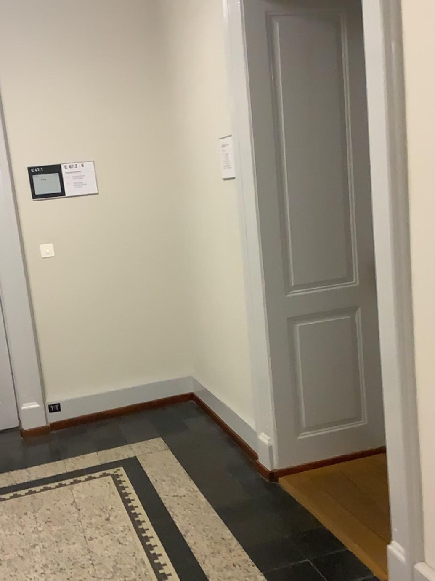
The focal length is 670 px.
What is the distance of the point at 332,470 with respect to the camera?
3.37 meters

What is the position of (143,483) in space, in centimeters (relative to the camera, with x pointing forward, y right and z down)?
(350, -39, 101)

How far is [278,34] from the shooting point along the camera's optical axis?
10.2ft

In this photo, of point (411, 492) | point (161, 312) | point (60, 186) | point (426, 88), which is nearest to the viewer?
point (426, 88)

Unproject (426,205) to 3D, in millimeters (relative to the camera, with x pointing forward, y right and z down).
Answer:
(1949, 603, -245)

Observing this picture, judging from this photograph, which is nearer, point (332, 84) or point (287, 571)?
point (287, 571)

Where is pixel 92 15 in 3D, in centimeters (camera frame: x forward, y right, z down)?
(427, -80, -175)

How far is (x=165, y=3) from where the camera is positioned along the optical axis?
428 cm

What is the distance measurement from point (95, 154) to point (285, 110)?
1.65 m

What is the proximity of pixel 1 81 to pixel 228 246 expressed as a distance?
183cm

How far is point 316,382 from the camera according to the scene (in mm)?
3412

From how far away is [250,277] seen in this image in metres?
3.28

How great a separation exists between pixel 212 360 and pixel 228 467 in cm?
79

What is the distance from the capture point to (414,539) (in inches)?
88.3

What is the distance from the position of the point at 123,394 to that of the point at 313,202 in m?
2.09

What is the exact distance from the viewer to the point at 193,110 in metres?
3.95

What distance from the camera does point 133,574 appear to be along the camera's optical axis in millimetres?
2664

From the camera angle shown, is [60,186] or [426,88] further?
[60,186]

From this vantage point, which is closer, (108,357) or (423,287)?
(423,287)

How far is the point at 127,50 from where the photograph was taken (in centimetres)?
437

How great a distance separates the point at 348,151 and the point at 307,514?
1.73 metres

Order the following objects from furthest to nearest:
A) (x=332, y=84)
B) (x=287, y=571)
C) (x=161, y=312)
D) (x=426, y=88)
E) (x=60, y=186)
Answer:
(x=161, y=312) → (x=60, y=186) → (x=332, y=84) → (x=287, y=571) → (x=426, y=88)

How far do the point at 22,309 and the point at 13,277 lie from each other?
0.70 feet
